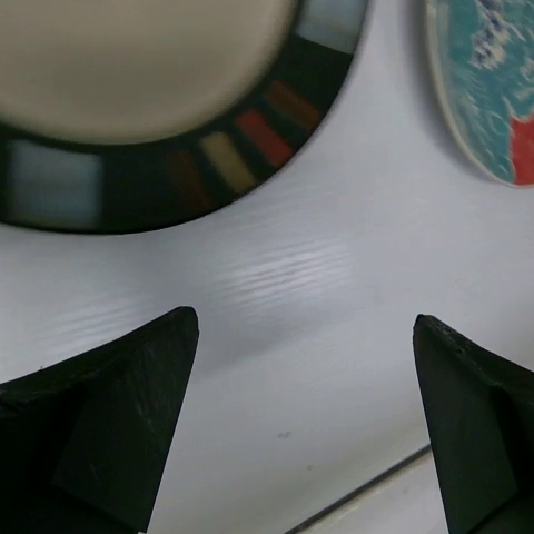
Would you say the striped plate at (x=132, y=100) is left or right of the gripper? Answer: Left
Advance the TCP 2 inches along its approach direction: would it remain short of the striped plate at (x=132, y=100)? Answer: Yes
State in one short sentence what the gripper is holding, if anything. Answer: The gripper is not holding anything.
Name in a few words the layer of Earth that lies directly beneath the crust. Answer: The mantle
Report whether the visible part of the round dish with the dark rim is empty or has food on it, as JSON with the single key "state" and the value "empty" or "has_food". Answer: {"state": "empty"}
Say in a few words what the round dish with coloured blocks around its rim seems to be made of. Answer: Glazed ceramic
